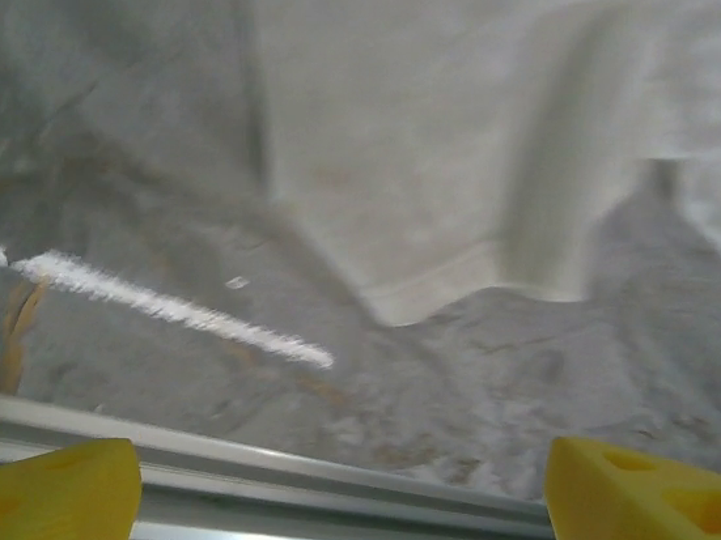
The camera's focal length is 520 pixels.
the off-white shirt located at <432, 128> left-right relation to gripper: right
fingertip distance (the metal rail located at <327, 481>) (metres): 0.142
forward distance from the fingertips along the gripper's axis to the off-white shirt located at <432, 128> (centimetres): 10.8
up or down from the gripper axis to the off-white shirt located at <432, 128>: up
